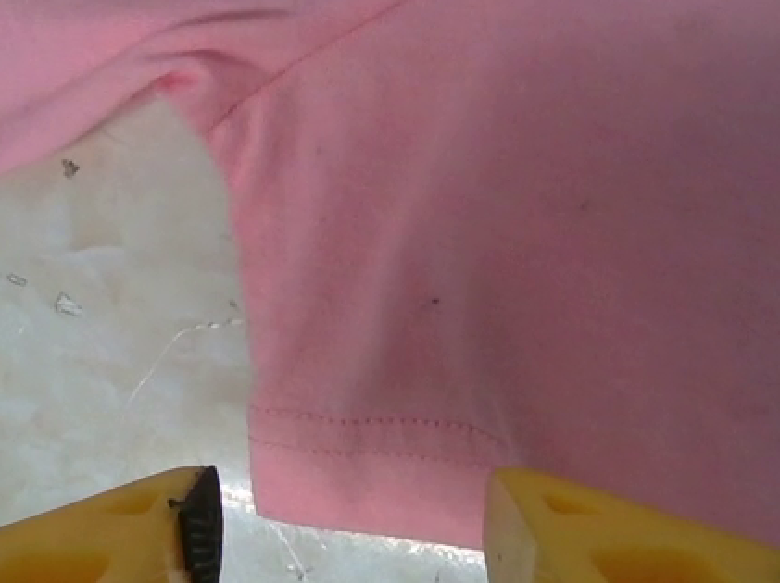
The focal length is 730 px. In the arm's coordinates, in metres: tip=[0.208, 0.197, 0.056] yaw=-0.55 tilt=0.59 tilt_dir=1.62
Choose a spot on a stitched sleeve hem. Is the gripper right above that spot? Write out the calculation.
Stitched sleeve hem: pixel (384, 432)
Going straight down, the gripper lands at: (438, 421)
Error right in the image ≈ -0.011 m
Error up in the image ≈ -0.003 m
Image right, in the arm's axes = (cos(yaw), sin(yaw)) = (cos(-0.55), sin(-0.55)) = (0.853, -0.523)
Image up, in the arm's axes = (-sin(yaw), cos(yaw)) = (0.523, 0.853)
Move = error right × image right + error up × image up = -0.011 × (0.853, -0.523) + (-0.003) × (0.523, 0.853) = (-0.011, 0.003) m
Target = tip + move = (0.208, 0.197) + (-0.011, 0.003) = (0.197, 0.200) m
Length of the move = √((-0.011)² + 0.003²) = 0.011 m
Lined up (within 0.02 m)? 0.011 < 0.02, so yes
